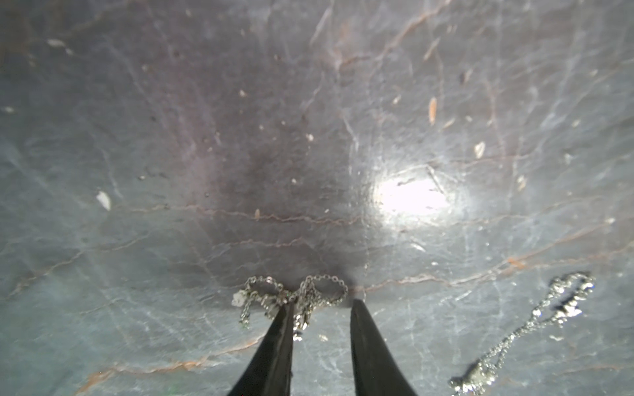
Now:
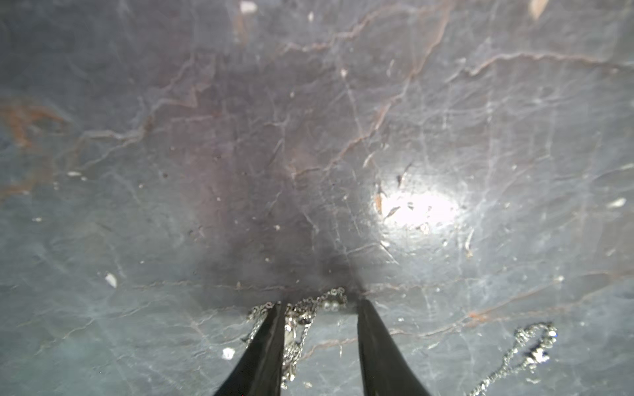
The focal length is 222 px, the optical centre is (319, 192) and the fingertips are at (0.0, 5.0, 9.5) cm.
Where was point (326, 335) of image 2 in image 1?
[350, 280]
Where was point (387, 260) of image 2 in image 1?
[431, 189]
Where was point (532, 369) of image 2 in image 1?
[561, 323]
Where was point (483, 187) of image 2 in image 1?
[554, 98]
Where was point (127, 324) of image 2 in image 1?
[123, 259]
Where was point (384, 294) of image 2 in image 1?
[421, 231]
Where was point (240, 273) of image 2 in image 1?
[260, 198]
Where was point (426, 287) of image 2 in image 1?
[468, 225]
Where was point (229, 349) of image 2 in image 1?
[241, 293]
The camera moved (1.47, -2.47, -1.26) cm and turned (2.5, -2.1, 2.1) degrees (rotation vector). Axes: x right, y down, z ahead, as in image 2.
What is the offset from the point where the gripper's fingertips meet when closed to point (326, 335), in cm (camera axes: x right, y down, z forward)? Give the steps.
Match in image 1: (350, 280)
Lens distortion: small
Corrected for the turn = (350, 280) rotated by (-2.5, 2.1, -2.1) degrees = (362, 291)
Disparity in y = 291 - 335 = -44 px
Pixels from centre = 291 - 192 = 99 px
Depth = (focal length * move down - pixels from centre * move ahead) / disparity = (222 * (-2.47) - 99 * (-1.26)) / (-44) = (-548.34 - (-124.74)) / (-44) = -423.6 / (-44) = 9.6 cm
Right of the camera ~ 0.3 cm
Down from the camera ~ 5.8 cm
Offset = (right, down, depth) - fingertips = (0.3, 5.8, 9.6) - (0.0, 5.0, 9.5) = (0.3, 0.8, 0.1) cm
Between the fingers? yes
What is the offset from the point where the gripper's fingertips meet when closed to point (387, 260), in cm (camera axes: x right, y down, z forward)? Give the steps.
Match in image 1: (431, 189)
Lens distortion: small
Corrected for the turn = (431, 189) rotated by (-2.5, 2.1, -2.1) degrees = (441, 194)
Disparity in y = 194 - 260 = -66 px
Pixels from centre = 194 - 192 = 2 px
Depth = (focal length * move down - pixels from centre * move ahead) / disparity = (222 * (-2.47) - 2 * (-1.26)) / (-66) = (-548.34 - (-2.52)) / (-66) = -545.82 / (-66) = 8.3 cm
Right of the camera = (x - centre x) * depth / focal length = (387 - 319) * 8.3 / 222 = 2.5 cm
Down from the camera = (y - centre y) * depth / focal length = (260 - 192) * 8.3 / 222 = 2.5 cm
Offset = (right, down, depth) - fingertips = (2.5, 2.5, 8.3) - (0.0, 5.0, 9.5) = (2.5, -2.5, -1.2) cm
Between the fingers? no
